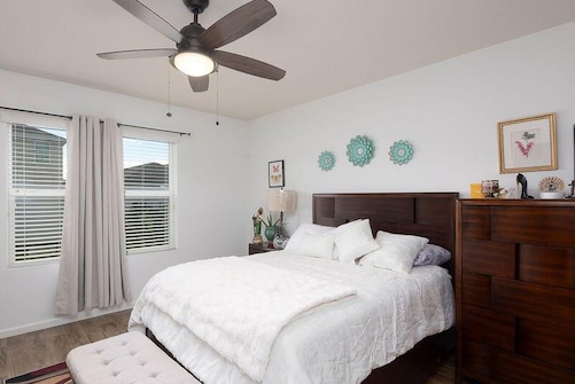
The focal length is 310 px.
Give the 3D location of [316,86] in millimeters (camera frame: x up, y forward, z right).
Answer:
(1185, 3617, 301)

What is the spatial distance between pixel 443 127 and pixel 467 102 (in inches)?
10.6

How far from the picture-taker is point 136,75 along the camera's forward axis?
10.1ft

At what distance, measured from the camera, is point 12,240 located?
288cm

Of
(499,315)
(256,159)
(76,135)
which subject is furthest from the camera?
(256,159)

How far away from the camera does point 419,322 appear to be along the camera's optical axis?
7.17 ft

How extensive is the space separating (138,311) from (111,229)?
1449mm

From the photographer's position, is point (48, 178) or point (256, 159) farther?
point (256, 159)

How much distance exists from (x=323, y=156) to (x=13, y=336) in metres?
3.87

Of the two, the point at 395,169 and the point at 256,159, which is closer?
the point at 395,169

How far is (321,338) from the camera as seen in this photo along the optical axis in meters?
1.48

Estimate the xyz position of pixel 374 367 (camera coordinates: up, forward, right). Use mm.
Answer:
(-963, 1719, 467)

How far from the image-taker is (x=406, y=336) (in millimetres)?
2025

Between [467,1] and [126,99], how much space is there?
3.45 m

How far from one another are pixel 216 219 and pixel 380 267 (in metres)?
2.70

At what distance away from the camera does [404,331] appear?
2011 mm

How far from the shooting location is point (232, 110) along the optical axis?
175 inches

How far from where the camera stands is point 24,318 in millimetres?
2888

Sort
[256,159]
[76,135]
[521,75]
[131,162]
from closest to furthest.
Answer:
[521,75]
[76,135]
[131,162]
[256,159]

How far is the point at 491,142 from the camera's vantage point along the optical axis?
280 cm

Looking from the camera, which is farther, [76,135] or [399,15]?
[76,135]

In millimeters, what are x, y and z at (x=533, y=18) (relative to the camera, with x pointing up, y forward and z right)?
(1207, 2414, 1699)

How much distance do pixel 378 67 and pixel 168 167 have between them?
282 cm
